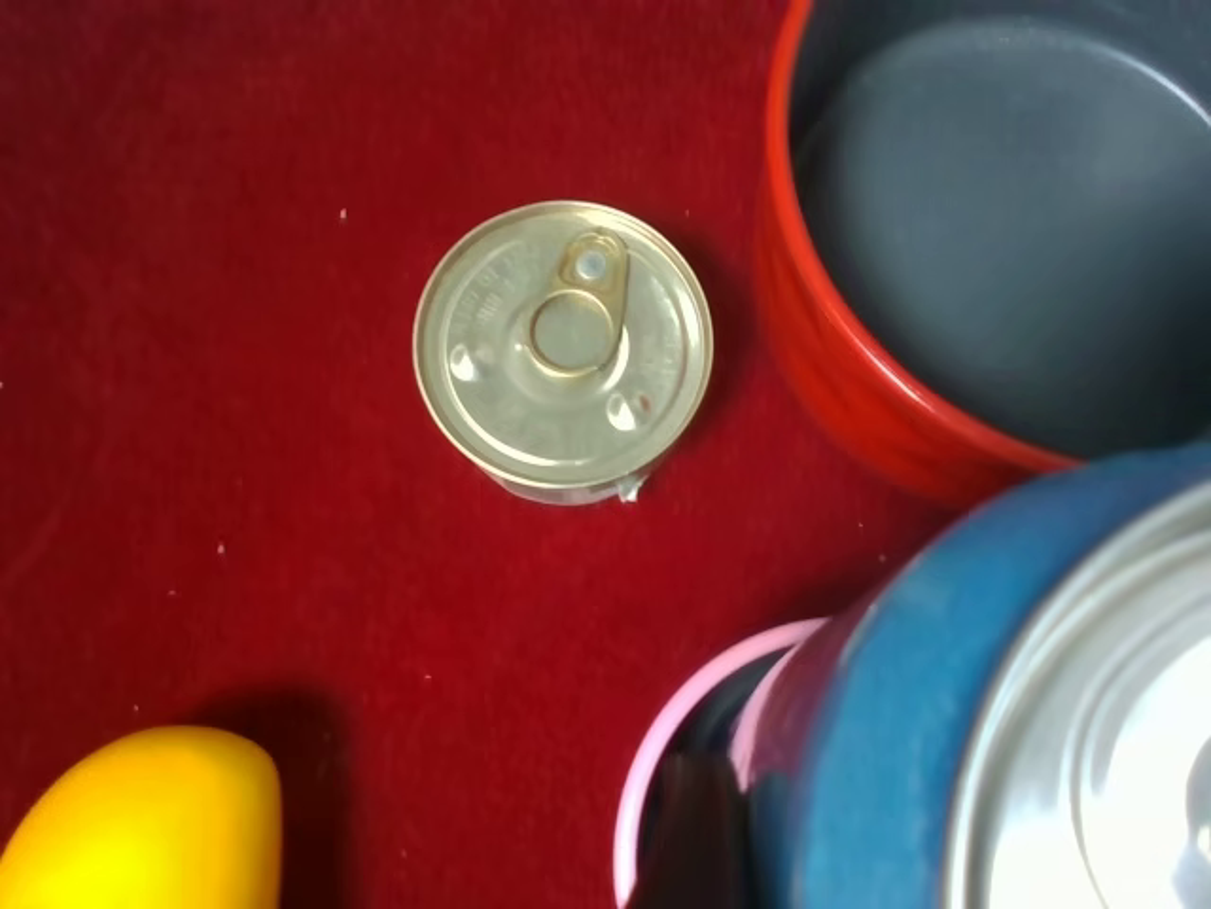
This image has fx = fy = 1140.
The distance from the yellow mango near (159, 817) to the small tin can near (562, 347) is 5 in.
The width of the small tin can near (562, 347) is 3 in.
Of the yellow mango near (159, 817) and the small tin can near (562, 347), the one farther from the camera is the small tin can.
